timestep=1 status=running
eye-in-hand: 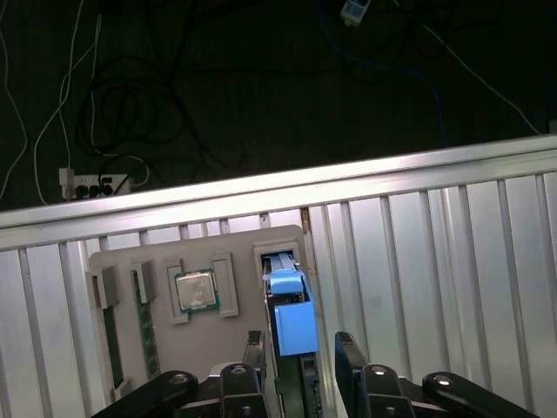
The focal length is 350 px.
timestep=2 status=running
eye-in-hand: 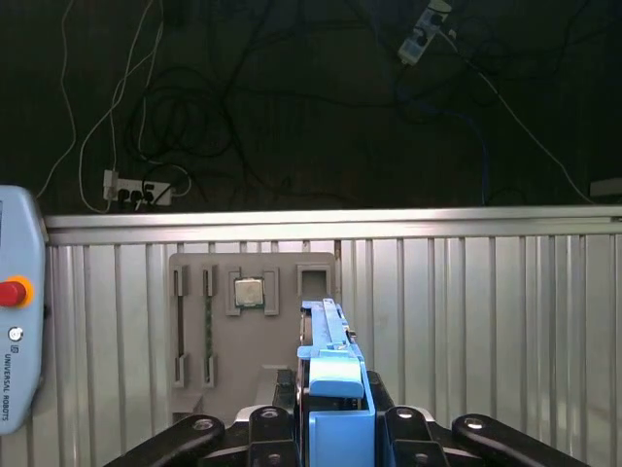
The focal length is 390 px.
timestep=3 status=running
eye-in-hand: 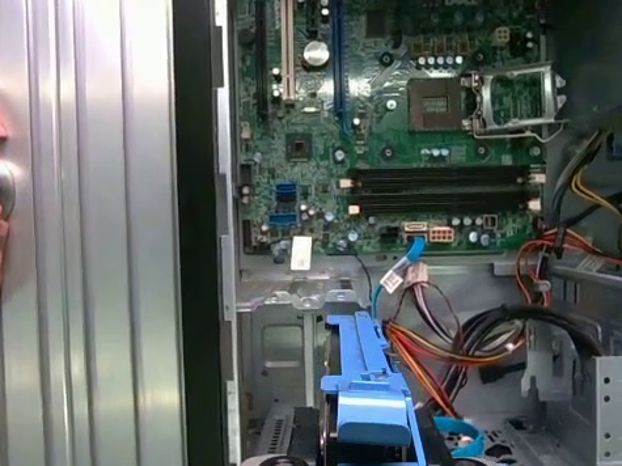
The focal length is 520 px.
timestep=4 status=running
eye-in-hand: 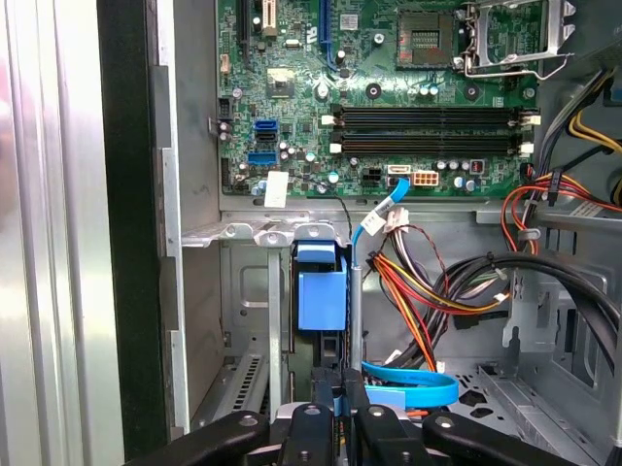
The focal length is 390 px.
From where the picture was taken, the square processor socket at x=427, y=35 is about twenty-nine centimetres away.
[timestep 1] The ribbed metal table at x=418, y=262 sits thirty-four centimetres from the camera.
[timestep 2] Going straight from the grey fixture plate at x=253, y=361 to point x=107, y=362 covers nineteen centimetres.
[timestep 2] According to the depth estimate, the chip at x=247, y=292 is forty-seven centimetres from the camera.
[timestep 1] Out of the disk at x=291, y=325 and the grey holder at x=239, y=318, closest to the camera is the disk.
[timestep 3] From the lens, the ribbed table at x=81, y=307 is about forty-five centimetres away.
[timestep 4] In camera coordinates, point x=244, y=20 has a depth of twenty-eight centimetres.
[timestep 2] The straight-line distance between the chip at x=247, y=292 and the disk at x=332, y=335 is thirty-one centimetres.
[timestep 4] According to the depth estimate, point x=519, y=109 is twenty-eight centimetres from the camera.
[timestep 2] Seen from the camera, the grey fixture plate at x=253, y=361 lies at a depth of forty-eight centimetres.
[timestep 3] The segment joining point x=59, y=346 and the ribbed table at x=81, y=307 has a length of four centimetres.
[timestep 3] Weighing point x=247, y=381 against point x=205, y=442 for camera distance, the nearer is point x=205, y=442.
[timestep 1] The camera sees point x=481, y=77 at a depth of one hundred seventeen centimetres.
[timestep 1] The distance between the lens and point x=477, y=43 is one hundred seventeen centimetres.
